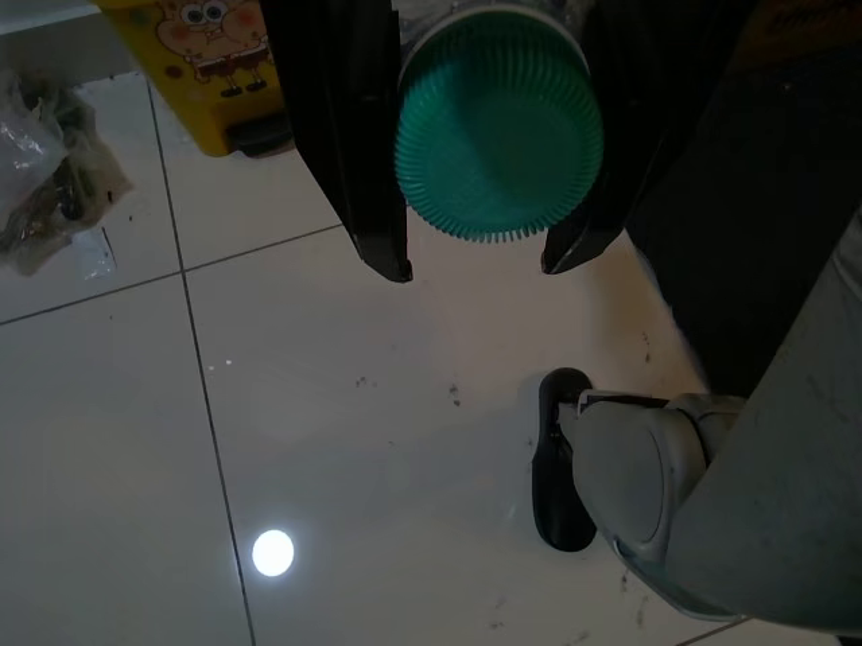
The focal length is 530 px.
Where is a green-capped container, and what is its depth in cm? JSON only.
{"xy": [500, 128], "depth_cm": 6.7}
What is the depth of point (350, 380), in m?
0.626
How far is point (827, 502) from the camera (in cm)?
16.4
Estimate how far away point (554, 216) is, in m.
0.074
